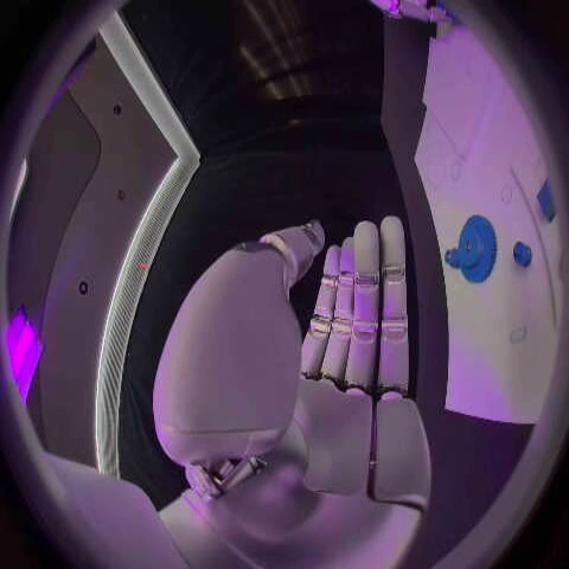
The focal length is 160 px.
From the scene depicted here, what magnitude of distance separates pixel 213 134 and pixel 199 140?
7.73 inches

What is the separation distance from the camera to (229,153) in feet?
3.471

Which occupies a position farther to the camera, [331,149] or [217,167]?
[217,167]

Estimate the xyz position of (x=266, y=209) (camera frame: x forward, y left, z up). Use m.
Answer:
(0.748, 0.103, 0.295)

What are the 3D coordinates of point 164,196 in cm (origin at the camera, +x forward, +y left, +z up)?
(105.2, 103.7, 60.2)

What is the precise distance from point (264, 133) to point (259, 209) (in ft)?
1.871

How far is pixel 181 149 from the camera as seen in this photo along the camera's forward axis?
1.089 m

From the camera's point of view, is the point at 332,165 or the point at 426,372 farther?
the point at 332,165

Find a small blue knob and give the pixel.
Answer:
(522, 251)

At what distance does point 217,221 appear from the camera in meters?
0.853

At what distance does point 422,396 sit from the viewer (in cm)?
22.1

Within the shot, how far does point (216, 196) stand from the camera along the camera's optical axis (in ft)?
3.064

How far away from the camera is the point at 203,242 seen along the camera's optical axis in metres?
0.846

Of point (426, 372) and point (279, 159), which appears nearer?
point (426, 372)

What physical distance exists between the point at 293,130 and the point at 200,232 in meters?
0.776

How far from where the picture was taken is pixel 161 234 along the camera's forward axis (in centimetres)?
107.1

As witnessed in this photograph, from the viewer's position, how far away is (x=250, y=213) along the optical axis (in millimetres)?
775

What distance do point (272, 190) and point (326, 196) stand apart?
28.7cm
